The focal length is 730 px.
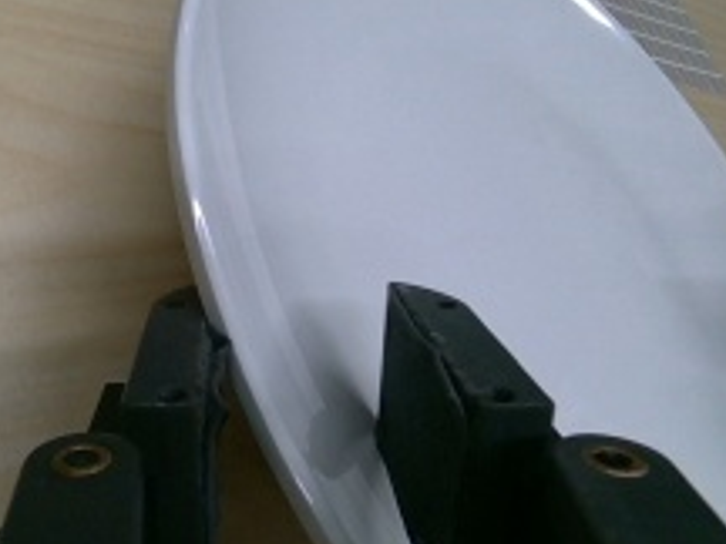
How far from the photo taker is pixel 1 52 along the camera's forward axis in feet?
0.44

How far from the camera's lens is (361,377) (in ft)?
0.41

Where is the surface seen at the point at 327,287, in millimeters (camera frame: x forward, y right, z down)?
(138, -7, 3)

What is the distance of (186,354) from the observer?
82 mm

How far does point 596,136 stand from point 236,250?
0.17m

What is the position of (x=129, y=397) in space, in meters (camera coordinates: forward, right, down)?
(0.072, -0.024, 0.013)

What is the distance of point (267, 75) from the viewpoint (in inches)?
6.14

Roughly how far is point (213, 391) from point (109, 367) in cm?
4.6

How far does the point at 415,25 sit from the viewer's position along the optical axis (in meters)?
0.20

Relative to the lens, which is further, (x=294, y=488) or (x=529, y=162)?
(x=529, y=162)

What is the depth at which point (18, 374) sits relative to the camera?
0.11 meters

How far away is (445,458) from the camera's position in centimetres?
8.1

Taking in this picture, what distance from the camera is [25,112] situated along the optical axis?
131mm

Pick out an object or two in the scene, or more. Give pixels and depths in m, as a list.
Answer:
- top plate [472, 162]: 0.203 m

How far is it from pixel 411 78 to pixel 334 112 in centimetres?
3.5

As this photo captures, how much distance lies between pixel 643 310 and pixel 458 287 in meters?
0.07

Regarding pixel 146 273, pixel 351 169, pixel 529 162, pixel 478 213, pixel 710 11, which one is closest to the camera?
pixel 146 273

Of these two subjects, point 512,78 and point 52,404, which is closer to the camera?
point 52,404
